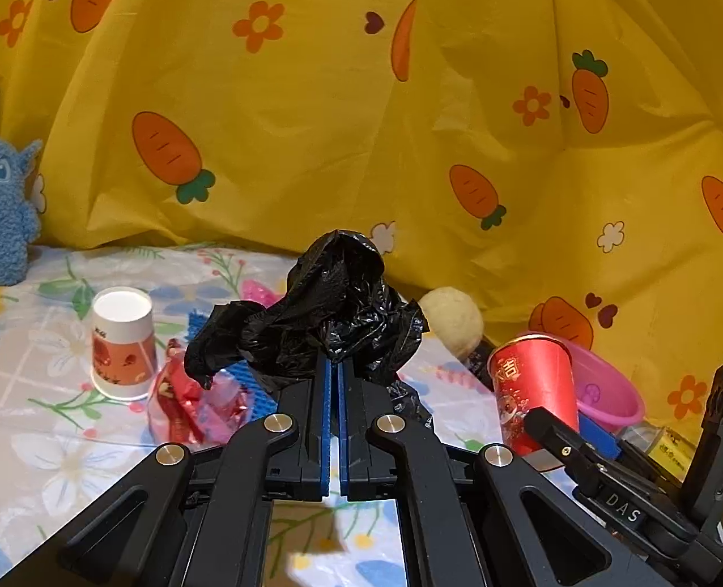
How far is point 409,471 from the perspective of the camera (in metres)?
0.066

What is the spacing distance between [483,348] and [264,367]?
2.212ft

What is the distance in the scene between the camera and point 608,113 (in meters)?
0.460

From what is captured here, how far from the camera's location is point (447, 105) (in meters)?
0.546

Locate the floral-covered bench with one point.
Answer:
[28,455]

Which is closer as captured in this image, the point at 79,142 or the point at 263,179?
the point at 79,142

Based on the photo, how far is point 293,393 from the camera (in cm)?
9.4

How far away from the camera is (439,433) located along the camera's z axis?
1.136 ft

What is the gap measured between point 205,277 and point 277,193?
15.8 centimetres

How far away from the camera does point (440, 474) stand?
64 millimetres

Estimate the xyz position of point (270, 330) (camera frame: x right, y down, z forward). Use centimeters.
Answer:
(-3.3, 1.4, 12.3)

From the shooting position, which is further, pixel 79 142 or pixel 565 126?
pixel 565 126

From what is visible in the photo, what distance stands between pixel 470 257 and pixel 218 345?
67.9 centimetres

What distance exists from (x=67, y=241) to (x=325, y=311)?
1.474ft

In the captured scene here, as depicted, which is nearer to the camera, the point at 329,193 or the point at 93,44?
the point at 93,44

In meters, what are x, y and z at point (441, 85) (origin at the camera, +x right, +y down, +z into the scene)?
(0.150, -0.368, 0.525)

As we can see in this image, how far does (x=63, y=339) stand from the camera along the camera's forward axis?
25.1 cm

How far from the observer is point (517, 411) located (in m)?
0.202
